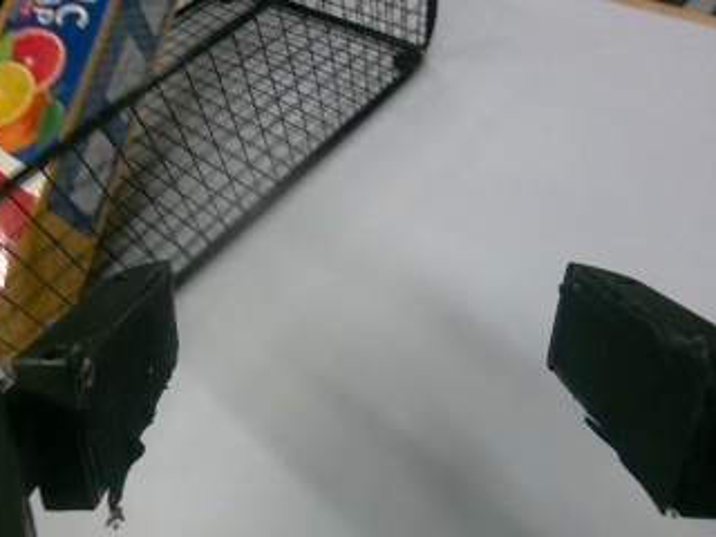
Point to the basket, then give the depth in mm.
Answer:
(289,124), 297 mm

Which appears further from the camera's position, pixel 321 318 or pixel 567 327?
pixel 321 318

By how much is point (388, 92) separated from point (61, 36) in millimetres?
182

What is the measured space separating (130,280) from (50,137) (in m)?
0.146

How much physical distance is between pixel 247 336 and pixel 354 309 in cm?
5.2

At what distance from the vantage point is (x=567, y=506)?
182 mm

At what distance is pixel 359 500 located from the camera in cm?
18.6

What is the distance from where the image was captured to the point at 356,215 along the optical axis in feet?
0.853

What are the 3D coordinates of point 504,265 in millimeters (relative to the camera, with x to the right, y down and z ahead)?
(69, -2, 239)

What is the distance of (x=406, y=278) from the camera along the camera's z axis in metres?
0.238

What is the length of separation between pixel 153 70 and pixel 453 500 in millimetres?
248

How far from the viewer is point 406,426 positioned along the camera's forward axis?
0.200 metres

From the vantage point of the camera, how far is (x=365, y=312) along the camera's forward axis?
22.9cm

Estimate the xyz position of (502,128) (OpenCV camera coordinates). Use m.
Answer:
(0.083, -0.081, 0.289)

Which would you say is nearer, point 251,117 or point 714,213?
point 714,213

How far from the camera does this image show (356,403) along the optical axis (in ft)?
0.676

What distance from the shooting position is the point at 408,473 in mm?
190

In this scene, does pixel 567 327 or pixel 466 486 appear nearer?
pixel 567 327
